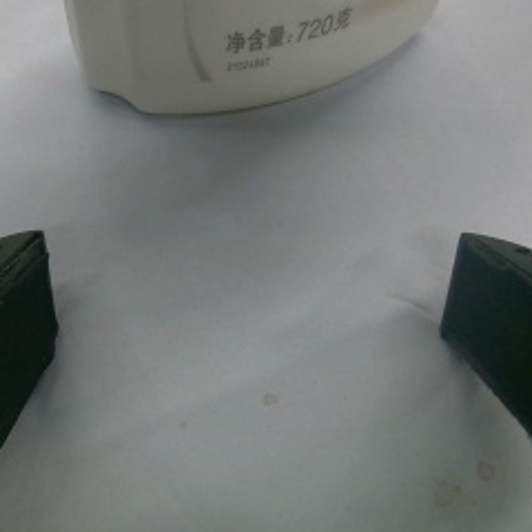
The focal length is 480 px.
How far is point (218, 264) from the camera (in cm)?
10.9
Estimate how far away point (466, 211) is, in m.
0.12
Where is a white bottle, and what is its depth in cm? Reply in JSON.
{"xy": [189, 56], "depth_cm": 10.4}
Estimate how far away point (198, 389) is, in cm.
9.8
